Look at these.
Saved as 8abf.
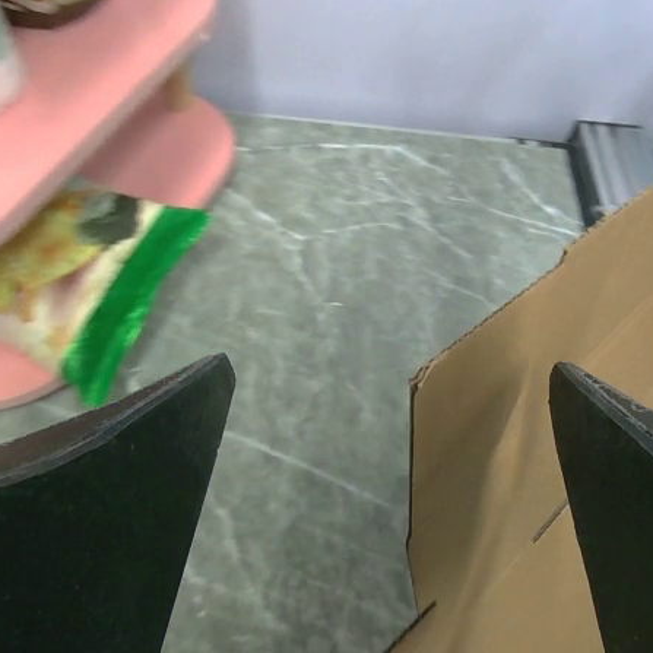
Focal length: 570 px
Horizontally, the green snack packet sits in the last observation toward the left.
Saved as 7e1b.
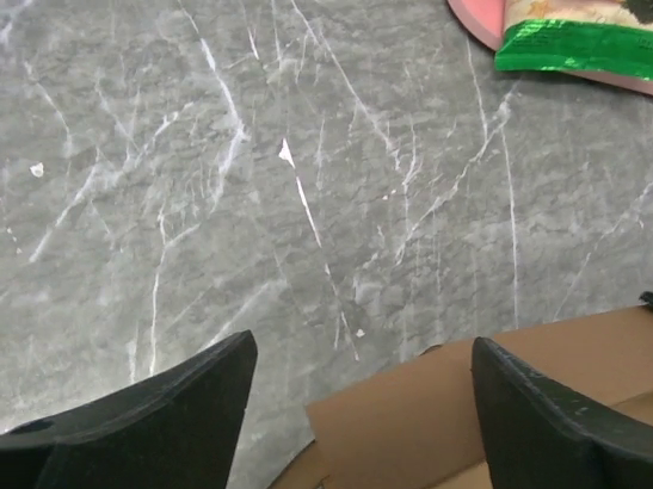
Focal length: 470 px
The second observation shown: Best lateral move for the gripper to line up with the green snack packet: right.
